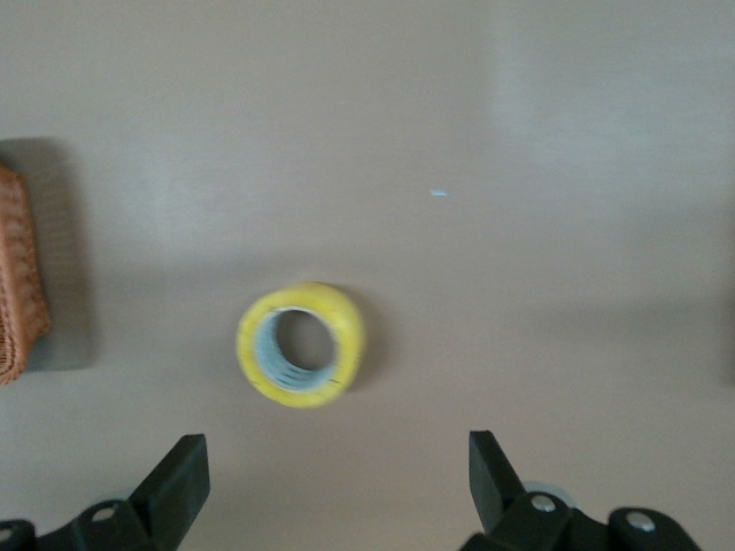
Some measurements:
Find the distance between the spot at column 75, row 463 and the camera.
About 493 mm.
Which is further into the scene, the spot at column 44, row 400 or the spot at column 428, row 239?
The spot at column 44, row 400.
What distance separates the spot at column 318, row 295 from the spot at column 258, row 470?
About 214 mm.
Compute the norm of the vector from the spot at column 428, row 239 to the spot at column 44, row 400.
About 454 mm.
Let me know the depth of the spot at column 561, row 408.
About 410 mm.
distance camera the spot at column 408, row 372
About 424 mm.
